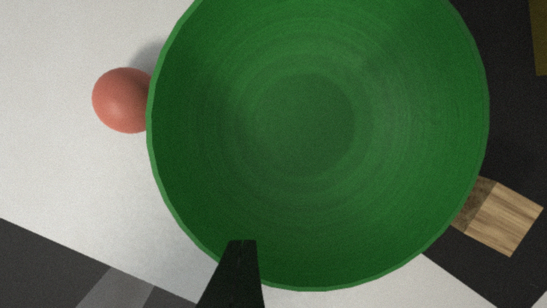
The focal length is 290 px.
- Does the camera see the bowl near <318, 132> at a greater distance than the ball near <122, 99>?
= Yes
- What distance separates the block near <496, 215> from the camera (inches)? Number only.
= 7.8
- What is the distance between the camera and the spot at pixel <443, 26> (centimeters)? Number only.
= 16.0
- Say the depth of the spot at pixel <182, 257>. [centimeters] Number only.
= 23.6
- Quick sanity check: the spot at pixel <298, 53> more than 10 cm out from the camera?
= Yes
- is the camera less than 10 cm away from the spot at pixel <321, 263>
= No
